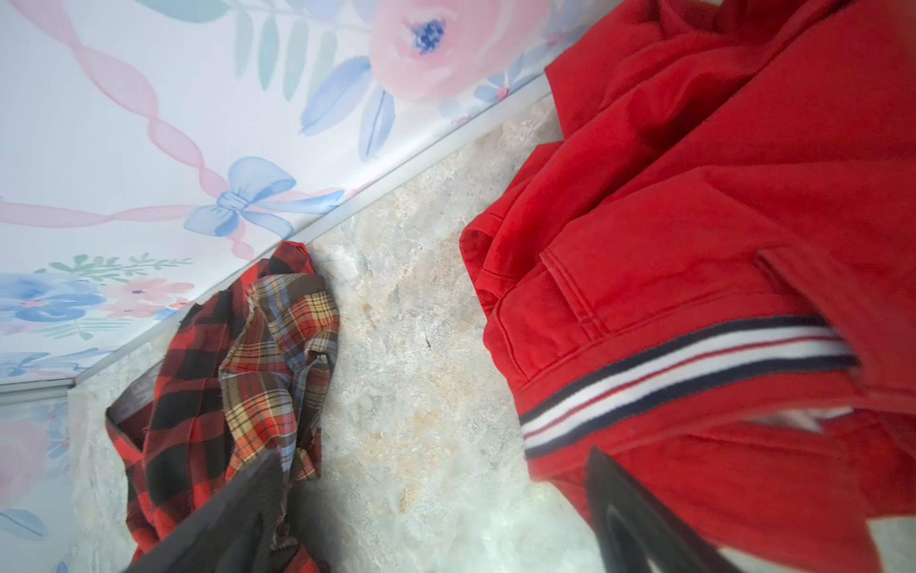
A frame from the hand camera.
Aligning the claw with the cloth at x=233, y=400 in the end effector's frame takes 17.6 centimeters to the left and 12.6 centimeters down.
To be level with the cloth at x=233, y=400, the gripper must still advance 15.1 centimeters.
